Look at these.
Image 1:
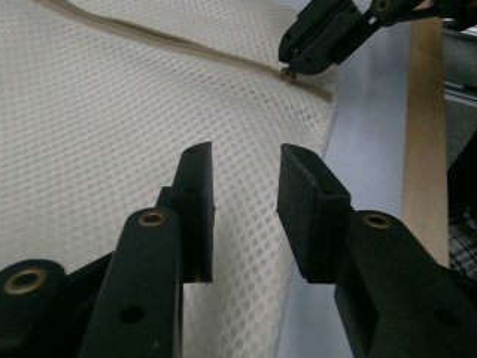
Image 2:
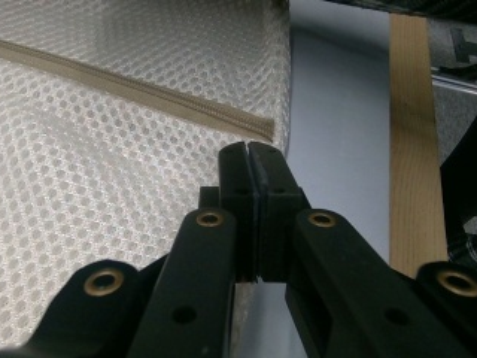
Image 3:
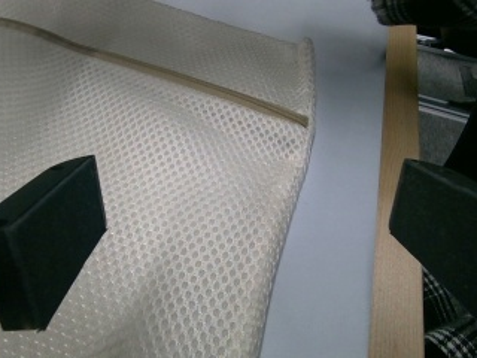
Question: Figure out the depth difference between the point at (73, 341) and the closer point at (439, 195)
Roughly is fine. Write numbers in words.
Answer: twenty-seven millimetres

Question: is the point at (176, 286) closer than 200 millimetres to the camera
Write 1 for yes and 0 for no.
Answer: 1

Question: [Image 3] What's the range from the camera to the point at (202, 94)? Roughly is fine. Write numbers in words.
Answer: one hundred ninety millimetres

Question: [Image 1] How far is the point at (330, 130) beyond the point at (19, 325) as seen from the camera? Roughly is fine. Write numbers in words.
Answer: one hundred twenty-one millimetres

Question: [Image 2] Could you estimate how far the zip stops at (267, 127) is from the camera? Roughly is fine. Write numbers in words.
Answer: one hundred twenty-one millimetres

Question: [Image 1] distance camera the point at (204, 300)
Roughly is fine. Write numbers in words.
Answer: one hundred fifteen millimetres

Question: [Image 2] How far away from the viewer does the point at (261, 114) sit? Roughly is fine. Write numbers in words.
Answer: one hundred twenty-four millimetres

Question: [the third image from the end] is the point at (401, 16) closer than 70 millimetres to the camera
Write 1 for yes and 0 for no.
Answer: 0

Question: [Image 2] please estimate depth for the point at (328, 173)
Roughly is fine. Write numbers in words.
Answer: one hundred twenty-four millimetres

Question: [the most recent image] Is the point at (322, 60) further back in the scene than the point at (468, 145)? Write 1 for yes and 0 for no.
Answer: 0

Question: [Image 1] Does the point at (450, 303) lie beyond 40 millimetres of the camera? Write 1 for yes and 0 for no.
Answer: 1

